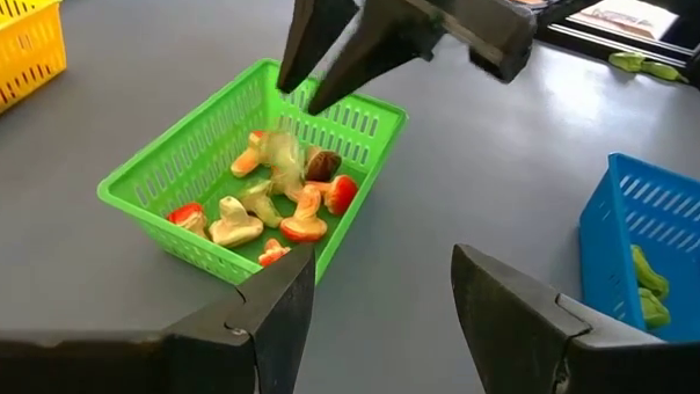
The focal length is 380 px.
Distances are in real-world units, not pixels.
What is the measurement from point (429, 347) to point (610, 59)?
496mm

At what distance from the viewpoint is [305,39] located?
21.7 centimetres

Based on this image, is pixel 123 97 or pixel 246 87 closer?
pixel 246 87

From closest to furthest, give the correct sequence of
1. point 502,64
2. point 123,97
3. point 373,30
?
point 502,64, point 373,30, point 123,97

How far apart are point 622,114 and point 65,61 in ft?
1.81

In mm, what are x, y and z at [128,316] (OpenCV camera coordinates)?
(-115, 62, 192)

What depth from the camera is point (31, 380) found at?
0.118 ft

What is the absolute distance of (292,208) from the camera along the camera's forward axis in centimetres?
24.7

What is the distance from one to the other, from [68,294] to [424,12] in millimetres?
231

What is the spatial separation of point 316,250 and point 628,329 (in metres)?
0.18

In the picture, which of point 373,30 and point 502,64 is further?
point 373,30

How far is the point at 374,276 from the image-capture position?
23.2 centimetres

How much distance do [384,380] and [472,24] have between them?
176 millimetres

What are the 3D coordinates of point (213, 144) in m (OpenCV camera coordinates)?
(-0.087, -0.033, 0.238)

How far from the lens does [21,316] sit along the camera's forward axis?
0.18m

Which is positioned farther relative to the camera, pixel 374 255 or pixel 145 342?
pixel 374 255

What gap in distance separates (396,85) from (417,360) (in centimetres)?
27.0

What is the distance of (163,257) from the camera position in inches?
8.54

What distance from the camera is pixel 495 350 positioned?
0.08m

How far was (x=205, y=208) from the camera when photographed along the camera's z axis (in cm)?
23.9

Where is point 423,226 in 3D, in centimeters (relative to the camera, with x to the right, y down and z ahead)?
(5.2, 2.1, 26.5)

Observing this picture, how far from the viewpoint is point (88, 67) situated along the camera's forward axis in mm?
321

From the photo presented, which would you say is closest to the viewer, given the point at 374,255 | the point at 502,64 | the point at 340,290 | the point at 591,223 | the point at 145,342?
the point at 145,342
